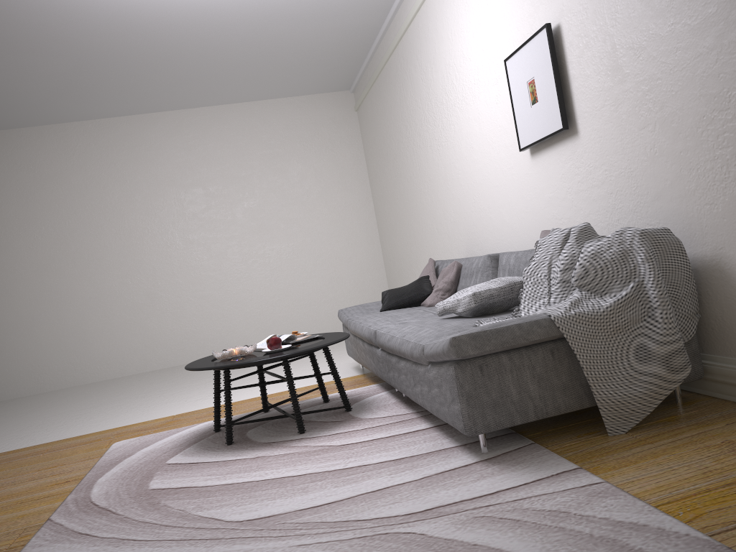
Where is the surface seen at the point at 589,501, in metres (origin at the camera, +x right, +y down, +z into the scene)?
(0.58, 0.66, 1.88)

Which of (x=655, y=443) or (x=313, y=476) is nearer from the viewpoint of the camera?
(x=655, y=443)

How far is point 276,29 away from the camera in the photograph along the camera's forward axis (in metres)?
6.11

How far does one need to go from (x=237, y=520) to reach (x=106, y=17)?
461 cm

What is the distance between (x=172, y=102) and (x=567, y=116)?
5794 mm

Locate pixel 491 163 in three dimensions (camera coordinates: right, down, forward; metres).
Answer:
(0.71, -0.81, 4.58)

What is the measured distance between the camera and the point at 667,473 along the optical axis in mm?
2010

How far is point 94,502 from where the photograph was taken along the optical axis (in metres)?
2.75

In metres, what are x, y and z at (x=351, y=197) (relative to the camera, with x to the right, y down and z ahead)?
(-0.56, -1.08, 8.63)

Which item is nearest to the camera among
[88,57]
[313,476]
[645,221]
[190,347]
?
[313,476]

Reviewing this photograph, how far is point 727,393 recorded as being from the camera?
2630 millimetres

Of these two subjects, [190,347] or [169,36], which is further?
[190,347]

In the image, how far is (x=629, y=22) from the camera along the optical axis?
2.84m

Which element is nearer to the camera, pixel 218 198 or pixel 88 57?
pixel 88 57

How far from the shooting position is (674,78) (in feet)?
8.62

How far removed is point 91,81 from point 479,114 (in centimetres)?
434

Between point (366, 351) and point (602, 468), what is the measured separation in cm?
231

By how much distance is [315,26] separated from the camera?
6.21 metres

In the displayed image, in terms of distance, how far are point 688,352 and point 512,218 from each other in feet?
6.46

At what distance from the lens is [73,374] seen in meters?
7.82

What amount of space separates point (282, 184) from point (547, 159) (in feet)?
17.2

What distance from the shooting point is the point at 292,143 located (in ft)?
27.8

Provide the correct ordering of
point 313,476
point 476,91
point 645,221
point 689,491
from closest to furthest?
point 689,491
point 313,476
point 645,221
point 476,91
